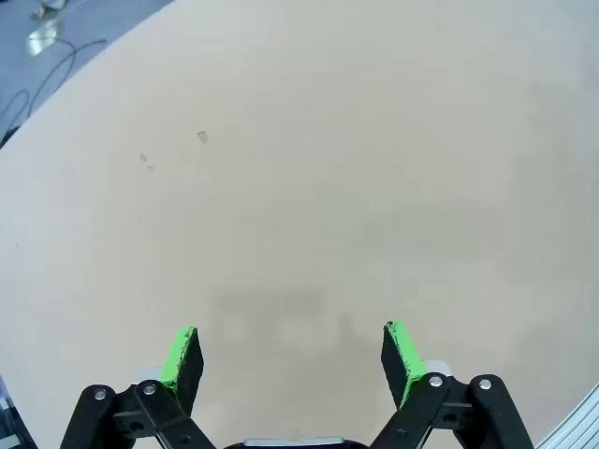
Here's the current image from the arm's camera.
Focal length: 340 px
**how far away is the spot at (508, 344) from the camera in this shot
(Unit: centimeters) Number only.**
22.4

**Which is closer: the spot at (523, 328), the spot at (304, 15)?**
spot at (523, 328)

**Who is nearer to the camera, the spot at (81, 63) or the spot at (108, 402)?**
spot at (108, 402)

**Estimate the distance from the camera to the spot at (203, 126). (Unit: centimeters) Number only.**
27.5

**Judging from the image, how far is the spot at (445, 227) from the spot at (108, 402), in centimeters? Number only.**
24.2

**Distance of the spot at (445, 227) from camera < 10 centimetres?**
no

